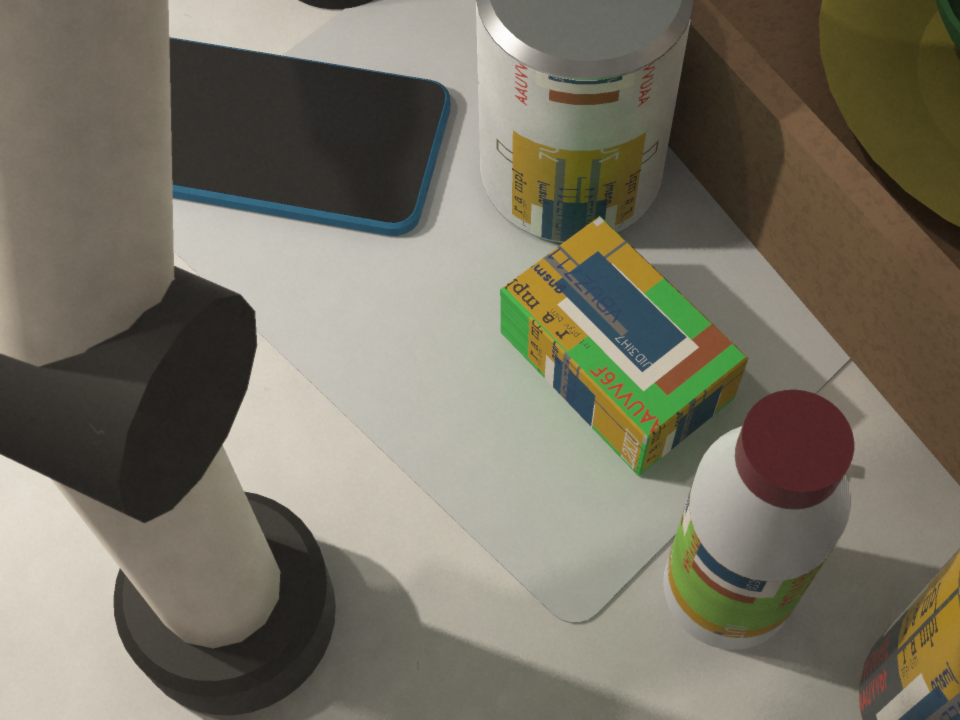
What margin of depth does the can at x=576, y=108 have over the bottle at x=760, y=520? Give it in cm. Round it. 8
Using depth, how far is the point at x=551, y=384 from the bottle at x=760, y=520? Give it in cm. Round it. 15
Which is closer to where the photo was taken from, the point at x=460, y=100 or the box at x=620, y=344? box at x=620, y=344
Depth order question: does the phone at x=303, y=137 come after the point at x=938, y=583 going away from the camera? Yes.
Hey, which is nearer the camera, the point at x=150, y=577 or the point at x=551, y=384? point at x=150, y=577
